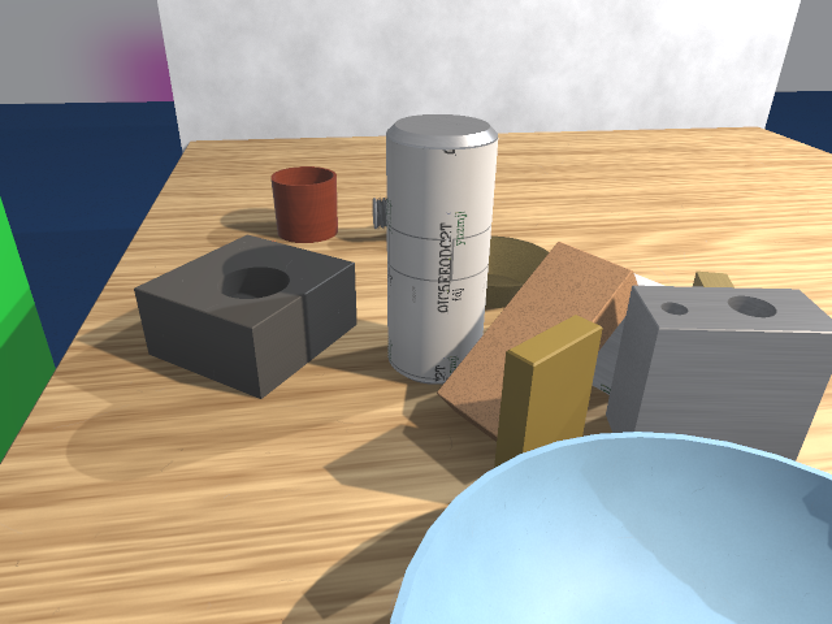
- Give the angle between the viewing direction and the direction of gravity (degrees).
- 61°.
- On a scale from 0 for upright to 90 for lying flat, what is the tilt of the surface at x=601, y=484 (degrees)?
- 32°.
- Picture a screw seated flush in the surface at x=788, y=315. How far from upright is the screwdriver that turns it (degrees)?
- 0°.
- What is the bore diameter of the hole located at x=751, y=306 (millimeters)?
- 19 millimetres.
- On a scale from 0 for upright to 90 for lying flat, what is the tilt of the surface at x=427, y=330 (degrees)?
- 0°.
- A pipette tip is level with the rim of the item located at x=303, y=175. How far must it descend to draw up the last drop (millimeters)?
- 43 millimetres.
